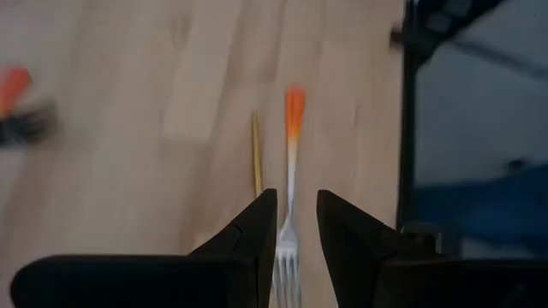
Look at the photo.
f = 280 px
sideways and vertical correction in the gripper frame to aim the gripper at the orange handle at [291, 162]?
Move 0.5 centimetres to the right and 4.6 centimetres down.
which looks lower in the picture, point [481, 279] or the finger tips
Point [481, 279] is lower in the picture.
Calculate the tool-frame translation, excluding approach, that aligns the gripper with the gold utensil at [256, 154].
To line the gripper up with the gold utensil at [256, 154] in its own frame, it should move 3.0 centimetres to the left and 3.5 centimetres down.
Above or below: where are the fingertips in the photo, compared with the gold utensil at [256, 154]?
In the photo, the fingertips are below the gold utensil at [256, 154].
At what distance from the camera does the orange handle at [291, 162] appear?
That's 28.0 centimetres.
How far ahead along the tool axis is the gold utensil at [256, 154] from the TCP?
Looks like 15.9 centimetres.
